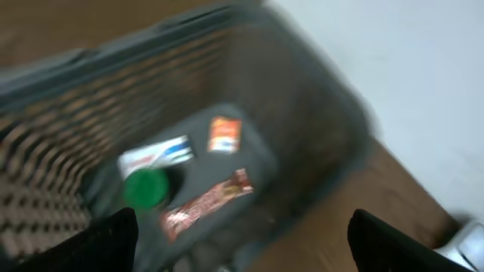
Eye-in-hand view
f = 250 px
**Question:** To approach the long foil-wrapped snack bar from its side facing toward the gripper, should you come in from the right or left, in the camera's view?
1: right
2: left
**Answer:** 1

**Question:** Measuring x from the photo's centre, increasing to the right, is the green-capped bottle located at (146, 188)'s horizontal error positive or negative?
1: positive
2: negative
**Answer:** 2

